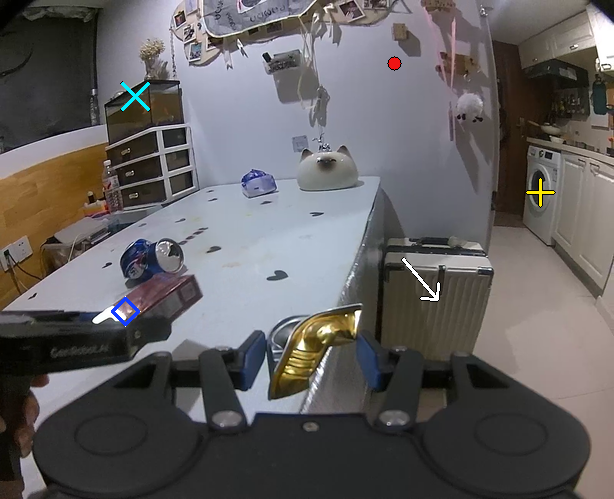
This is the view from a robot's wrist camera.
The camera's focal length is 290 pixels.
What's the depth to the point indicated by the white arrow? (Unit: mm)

Roughly 795 millimeters.

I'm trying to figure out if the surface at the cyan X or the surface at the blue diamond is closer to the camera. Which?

The surface at the blue diamond, I think.

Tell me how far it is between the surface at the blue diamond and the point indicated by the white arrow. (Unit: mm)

Around 802 millimeters, point to point.

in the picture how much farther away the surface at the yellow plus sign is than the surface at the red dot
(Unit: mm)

About 1182 millimeters further away.

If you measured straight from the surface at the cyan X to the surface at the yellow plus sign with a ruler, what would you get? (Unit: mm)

approx 2922 millimeters

